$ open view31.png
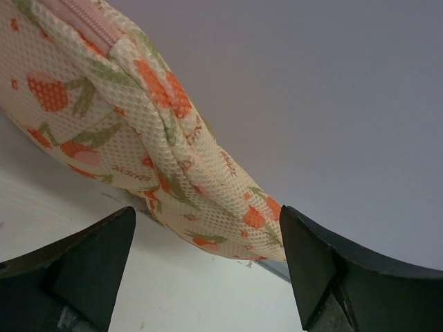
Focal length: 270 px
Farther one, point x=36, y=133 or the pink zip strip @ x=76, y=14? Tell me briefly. Point x=36, y=133, it's more distant.
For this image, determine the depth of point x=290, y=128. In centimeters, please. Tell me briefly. It's about 22.0 cm away.
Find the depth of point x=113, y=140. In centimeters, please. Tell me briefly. 13.0 cm, roughly.
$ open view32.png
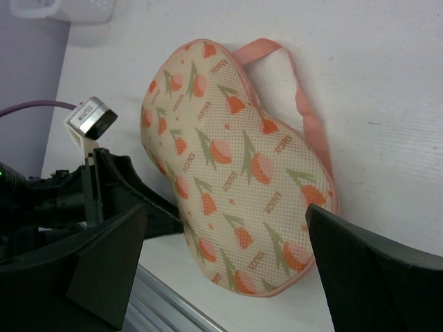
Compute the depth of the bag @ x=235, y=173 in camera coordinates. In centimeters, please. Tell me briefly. 26.8 cm, roughly.
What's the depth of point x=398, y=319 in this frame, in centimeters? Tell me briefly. Somewhere near 6.9 cm.
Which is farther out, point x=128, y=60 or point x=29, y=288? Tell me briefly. Looks like point x=128, y=60.
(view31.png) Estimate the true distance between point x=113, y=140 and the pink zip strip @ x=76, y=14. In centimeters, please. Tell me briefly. About 5.4 cm apart.
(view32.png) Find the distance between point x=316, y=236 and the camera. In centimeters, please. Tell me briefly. Approximately 13.2 cm.
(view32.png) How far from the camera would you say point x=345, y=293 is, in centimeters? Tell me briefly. Estimated at 9.9 cm.
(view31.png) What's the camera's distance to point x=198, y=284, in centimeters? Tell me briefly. 32.2 cm, roughly.
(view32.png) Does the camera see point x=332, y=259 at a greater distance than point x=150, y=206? no
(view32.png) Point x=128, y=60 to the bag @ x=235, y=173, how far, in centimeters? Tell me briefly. Looks like 35.3 cm.
